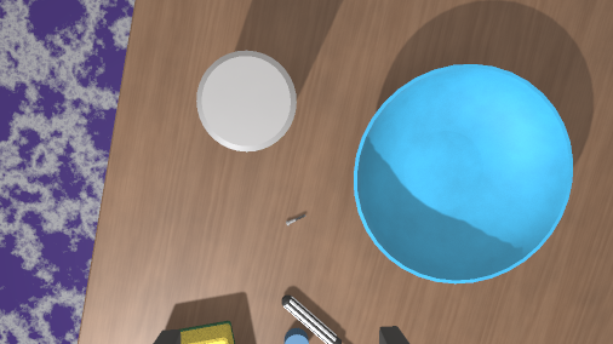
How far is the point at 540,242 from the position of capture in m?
0.40

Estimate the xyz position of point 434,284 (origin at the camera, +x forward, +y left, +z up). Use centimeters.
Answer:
(45.2, -12.5, -11.0)

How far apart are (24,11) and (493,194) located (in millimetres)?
1298

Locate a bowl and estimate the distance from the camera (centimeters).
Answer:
[463, 173], 43.6 centimeters

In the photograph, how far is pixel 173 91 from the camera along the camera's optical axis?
16.25 inches

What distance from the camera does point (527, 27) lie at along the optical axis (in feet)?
1.40

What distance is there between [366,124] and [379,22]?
9.1 centimetres

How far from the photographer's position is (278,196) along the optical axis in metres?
0.43

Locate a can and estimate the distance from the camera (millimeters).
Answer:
[246,101], 298 millimeters

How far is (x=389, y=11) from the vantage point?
0.42m

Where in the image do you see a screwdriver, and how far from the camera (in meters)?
(318, 327), 0.438 meters

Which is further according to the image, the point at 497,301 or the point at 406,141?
the point at 497,301

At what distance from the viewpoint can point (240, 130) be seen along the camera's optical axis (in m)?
0.30

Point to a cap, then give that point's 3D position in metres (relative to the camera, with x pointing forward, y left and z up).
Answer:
(296, 342), at (0.436, 0.010, -0.163)

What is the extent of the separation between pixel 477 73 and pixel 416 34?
0.223 feet

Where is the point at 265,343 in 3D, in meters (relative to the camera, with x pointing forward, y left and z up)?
(0.449, 0.040, -0.170)

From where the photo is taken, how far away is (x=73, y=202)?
128.7 cm

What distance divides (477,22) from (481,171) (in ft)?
0.45

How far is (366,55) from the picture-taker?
0.42 meters
